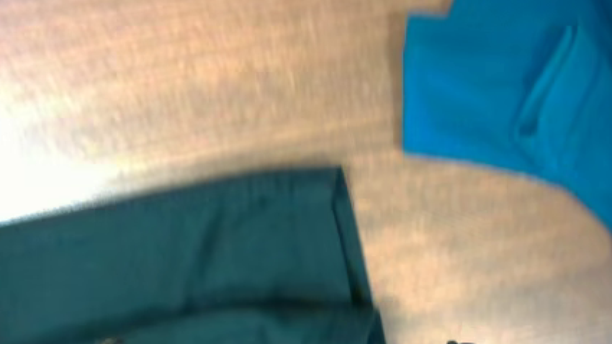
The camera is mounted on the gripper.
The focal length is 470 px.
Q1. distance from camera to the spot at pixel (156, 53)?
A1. Close to 27.1 cm.

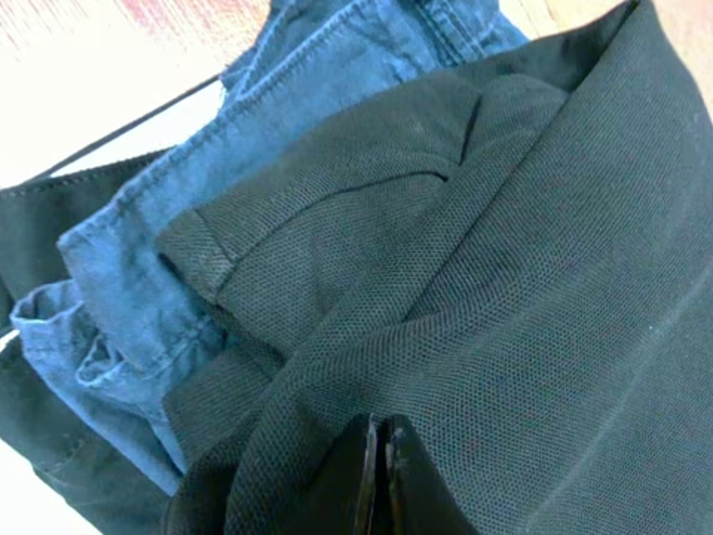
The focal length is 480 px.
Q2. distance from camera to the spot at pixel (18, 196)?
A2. Close to 14.3 cm.

